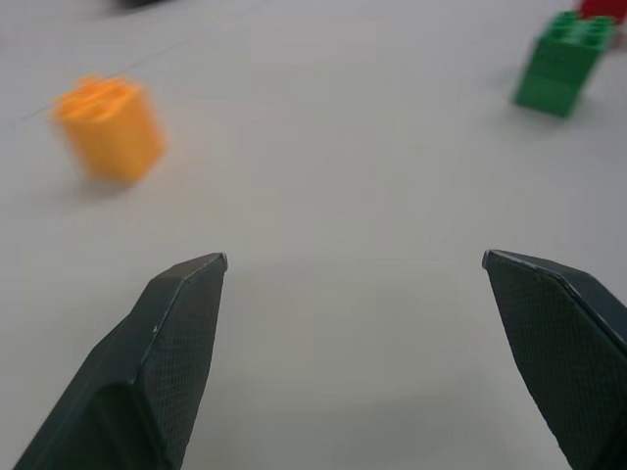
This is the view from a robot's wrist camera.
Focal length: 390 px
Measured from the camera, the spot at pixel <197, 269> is 8 cm away.
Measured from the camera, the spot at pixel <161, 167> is 21 cm away.
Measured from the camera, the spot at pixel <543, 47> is 20 cm away.
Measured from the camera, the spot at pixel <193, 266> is 9 cm away.
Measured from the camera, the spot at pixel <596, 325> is 6 cm away.
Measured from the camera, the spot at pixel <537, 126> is 21 cm away.
